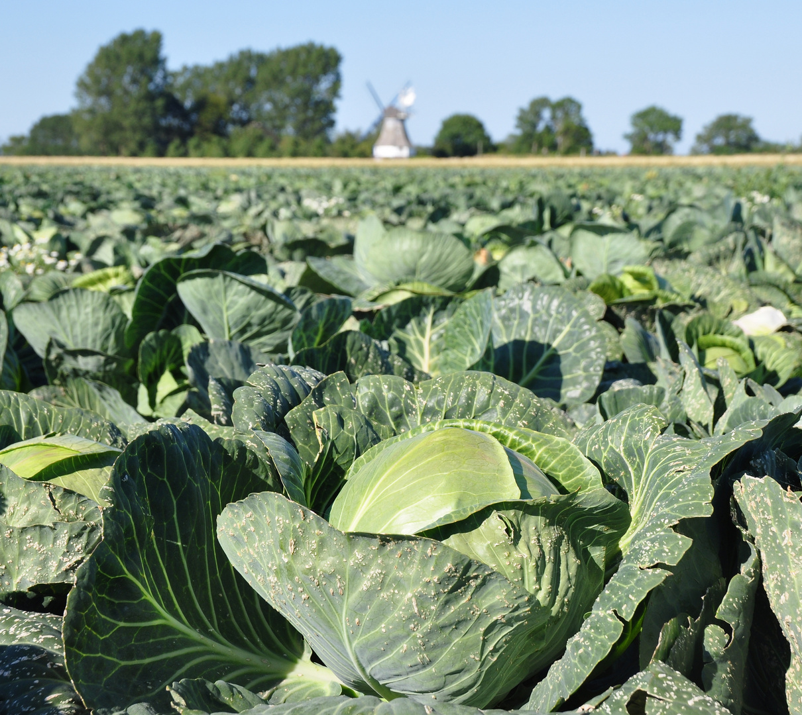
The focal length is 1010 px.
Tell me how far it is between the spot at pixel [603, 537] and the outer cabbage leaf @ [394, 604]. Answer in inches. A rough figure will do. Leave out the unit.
8

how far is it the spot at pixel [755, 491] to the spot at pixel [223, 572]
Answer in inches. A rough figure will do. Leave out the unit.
20

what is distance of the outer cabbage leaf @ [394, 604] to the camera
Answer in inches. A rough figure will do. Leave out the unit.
37

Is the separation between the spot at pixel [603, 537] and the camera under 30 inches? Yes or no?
No.

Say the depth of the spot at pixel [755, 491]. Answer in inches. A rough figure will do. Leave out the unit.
37

